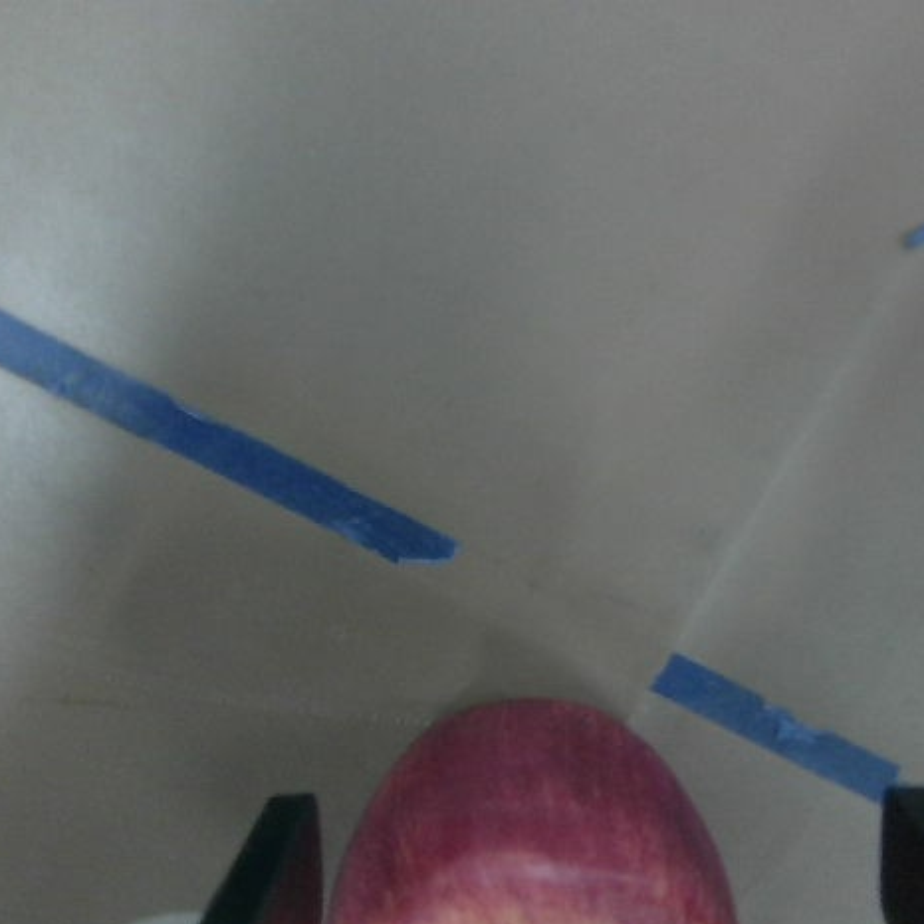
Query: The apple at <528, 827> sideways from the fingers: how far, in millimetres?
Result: Left by 11 mm.
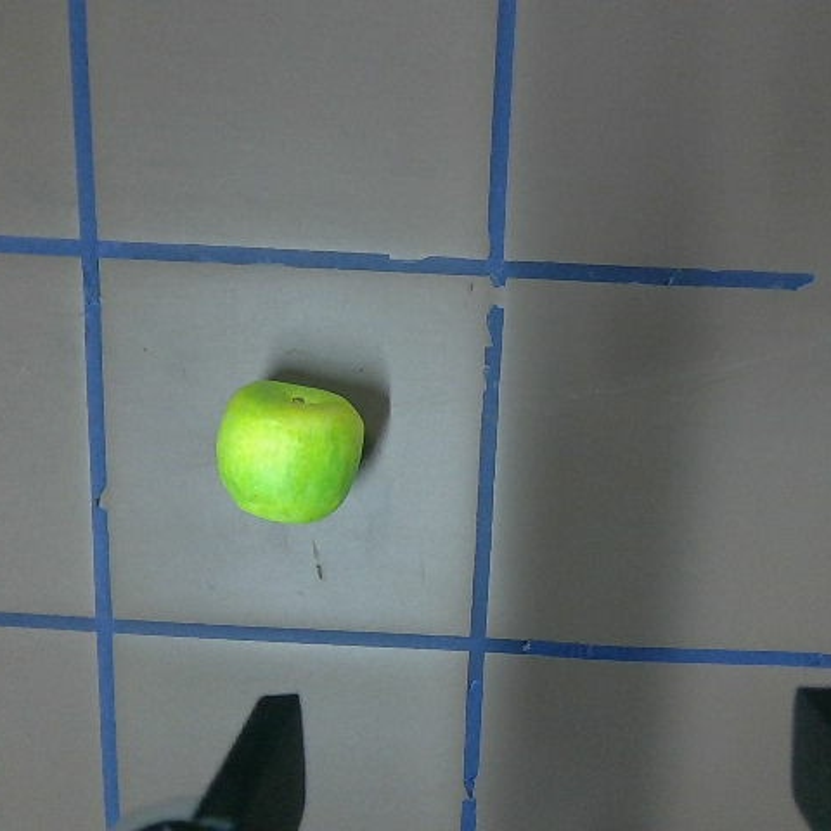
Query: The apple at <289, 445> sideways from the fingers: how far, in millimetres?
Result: Left by 113 mm.
